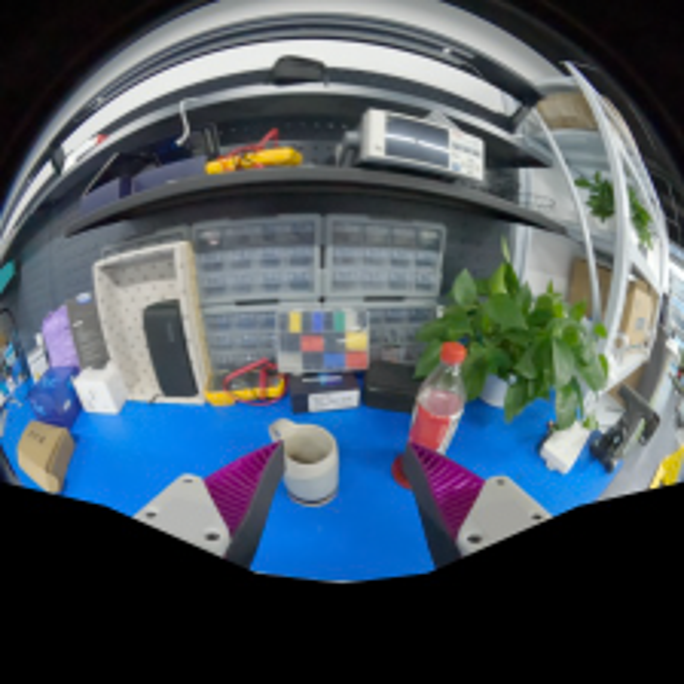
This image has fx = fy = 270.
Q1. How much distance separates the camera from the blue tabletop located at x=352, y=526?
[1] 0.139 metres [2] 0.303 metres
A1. [2]

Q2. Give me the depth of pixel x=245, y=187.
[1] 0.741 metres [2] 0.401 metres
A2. [2]

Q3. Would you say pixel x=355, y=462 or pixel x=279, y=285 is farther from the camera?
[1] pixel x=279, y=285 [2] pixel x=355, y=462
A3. [1]

